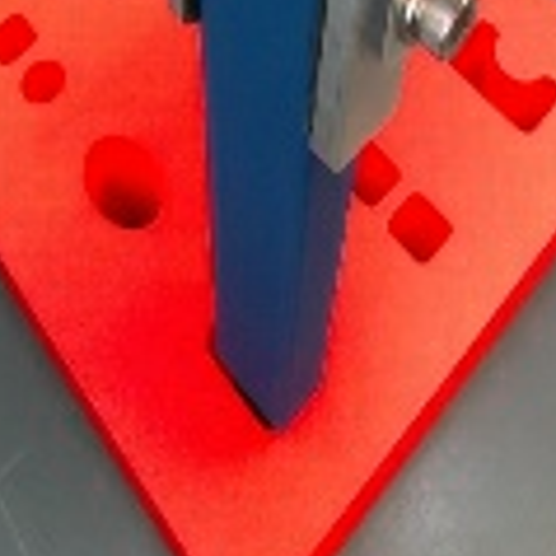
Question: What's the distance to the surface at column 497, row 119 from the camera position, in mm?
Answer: Somewhere near 290 mm.

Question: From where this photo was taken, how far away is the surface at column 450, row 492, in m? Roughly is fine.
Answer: 0.29 m.

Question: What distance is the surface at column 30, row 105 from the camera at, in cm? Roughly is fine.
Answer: 29 cm from the camera.

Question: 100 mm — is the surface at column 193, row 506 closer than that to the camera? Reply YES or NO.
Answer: NO

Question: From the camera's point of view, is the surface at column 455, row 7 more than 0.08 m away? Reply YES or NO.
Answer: YES

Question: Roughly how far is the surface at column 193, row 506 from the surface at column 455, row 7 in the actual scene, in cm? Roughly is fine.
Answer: approx 16 cm

